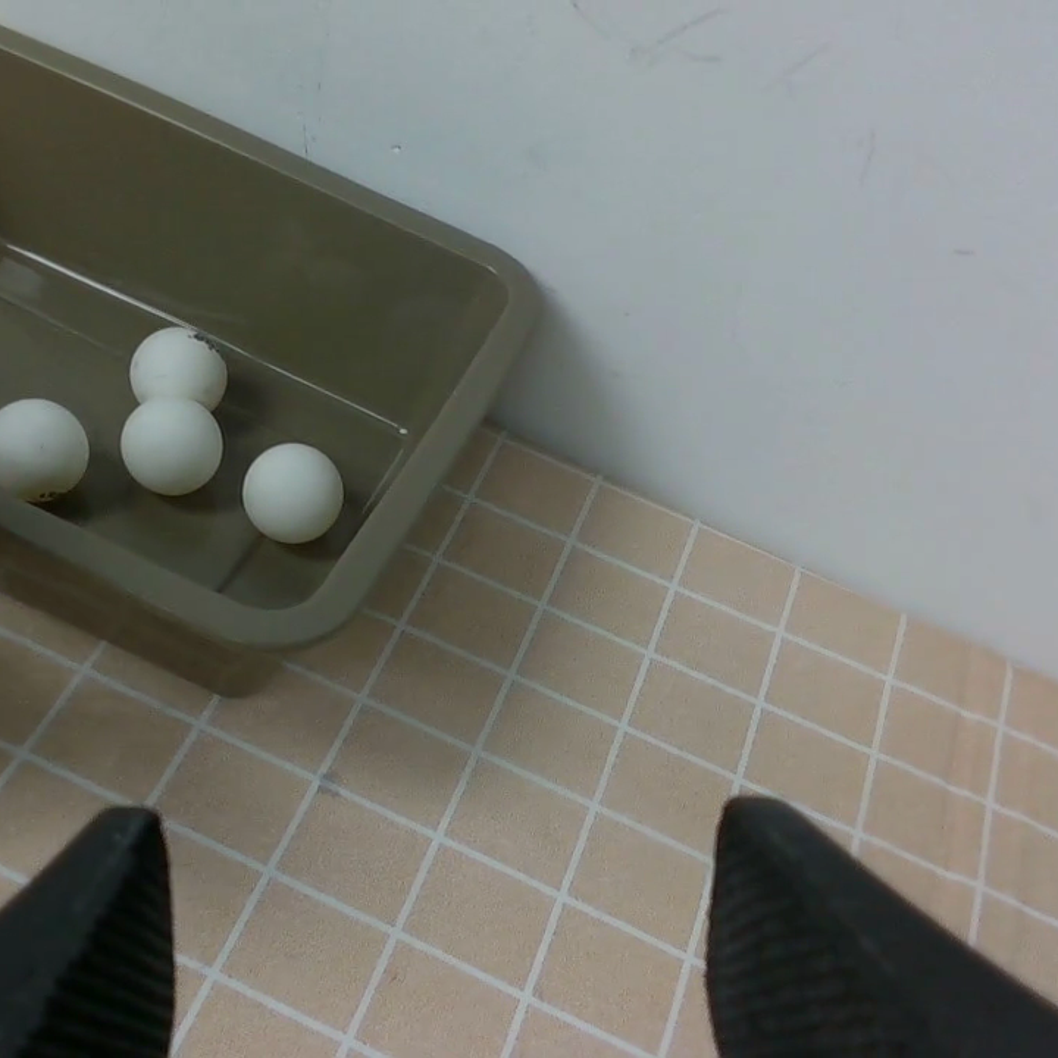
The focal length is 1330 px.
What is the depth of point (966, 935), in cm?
49.1
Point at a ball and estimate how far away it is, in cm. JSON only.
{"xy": [290, 487], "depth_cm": 52.5}
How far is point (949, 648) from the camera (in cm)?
57.9
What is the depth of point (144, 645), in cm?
48.6
